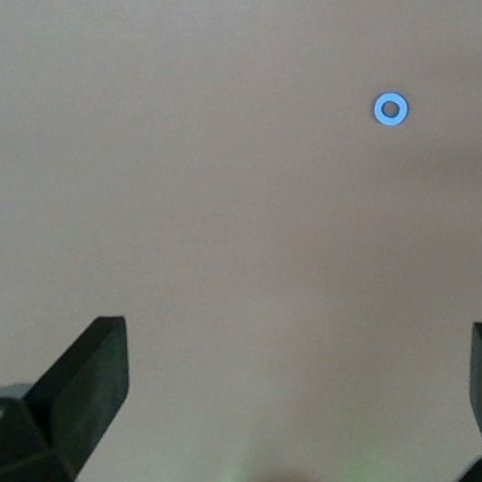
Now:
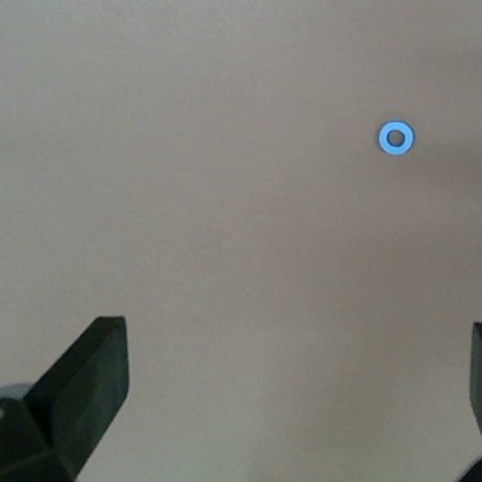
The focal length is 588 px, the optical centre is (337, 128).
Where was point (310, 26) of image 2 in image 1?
[306, 1]
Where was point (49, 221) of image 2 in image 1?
[55, 194]
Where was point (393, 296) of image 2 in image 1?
[390, 266]
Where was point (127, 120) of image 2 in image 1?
[130, 94]
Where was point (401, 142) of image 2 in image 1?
[395, 113]
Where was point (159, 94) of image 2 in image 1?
[160, 69]
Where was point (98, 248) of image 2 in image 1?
[104, 220]
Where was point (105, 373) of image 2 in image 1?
on the gripper
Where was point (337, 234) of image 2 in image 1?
[335, 205]
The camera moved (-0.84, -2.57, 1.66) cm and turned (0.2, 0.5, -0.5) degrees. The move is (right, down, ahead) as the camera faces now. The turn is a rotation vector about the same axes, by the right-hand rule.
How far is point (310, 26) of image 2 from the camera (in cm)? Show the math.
In image 1: (306, 1)
Lens distortion: small
With the camera's turn undone = (306, 1) rotated by (-0.2, -0.5, 0.5) degrees = (302, 3)
Shift in y = 3 − 26 = -23 px
Pixels from centre = 3 − 128 = -125 px
Depth = (focal length × move down − pixels from centre × move ahead) ÷ shift = (588 × (-2.57) − (-125) × 1.66) ÷ (-23) = (-1511.16 − (-207.5)) ÷ (-23) = -1303.66 ÷ (-23) = 56.7 cm
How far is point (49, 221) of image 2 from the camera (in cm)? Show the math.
In image 1: (55, 194)
Lens distortion: small
With the camera's turn undone = (55, 194) rotated by (-0.2, -0.5, 0.5) degrees = (48, 194)
Shift in y = 194 − 221 = -27 px
Pixels from centre = 194 − 128 = 66 px
Depth = (focal length × move down − pixels from centre × move ahead) ÷ shift = (588 × (-2.57) − 66 × 1.66) ÷ (-27) = (-1511.16 − 109.56) ÷ (-27) = -1620.72 ÷ (-27) = 60.0 cm
